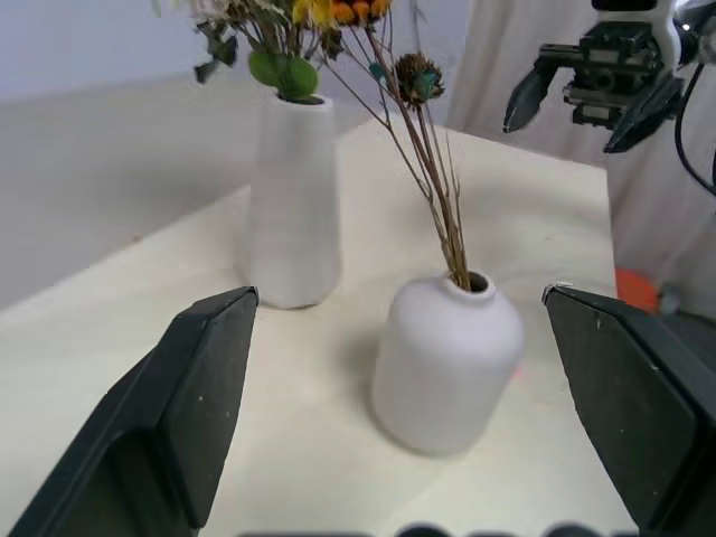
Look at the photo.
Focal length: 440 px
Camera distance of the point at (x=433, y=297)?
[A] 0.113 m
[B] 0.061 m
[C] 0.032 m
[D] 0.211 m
D
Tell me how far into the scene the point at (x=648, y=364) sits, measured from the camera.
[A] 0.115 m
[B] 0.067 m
B
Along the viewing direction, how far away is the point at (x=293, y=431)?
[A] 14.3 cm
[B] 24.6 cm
B
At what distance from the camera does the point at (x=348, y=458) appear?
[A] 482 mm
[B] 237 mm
B
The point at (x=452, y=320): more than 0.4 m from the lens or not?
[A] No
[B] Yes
A
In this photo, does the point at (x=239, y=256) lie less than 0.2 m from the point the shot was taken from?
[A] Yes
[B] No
B
